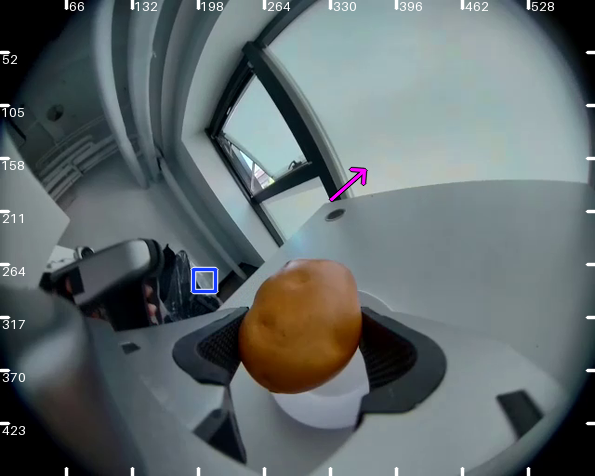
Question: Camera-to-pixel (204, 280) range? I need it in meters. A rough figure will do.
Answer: ~1.06 metres.

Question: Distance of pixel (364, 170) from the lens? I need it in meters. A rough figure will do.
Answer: ~0.67 metres.

